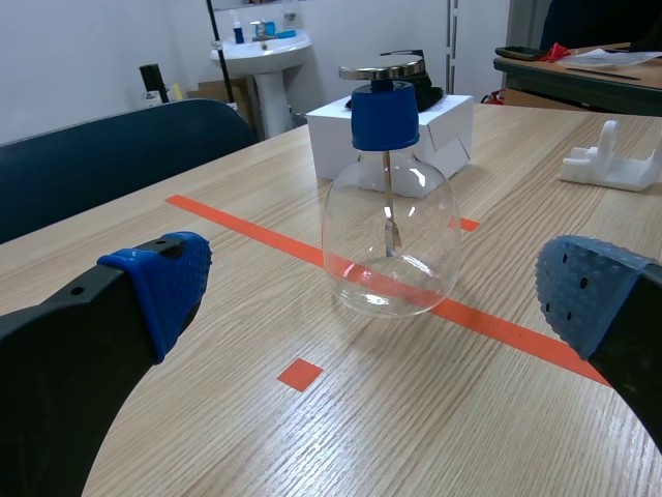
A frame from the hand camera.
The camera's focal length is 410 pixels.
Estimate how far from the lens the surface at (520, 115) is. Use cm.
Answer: 63.8 cm, roughly.
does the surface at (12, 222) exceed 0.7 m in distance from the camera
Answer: No.
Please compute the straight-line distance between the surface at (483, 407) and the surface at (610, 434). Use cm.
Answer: About 5.8 cm.
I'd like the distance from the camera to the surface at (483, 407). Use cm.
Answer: It's roughly 21.1 cm from the lens.
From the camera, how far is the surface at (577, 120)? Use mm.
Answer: 587 mm, roughly.
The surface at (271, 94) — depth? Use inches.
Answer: 88.0 in from the camera.
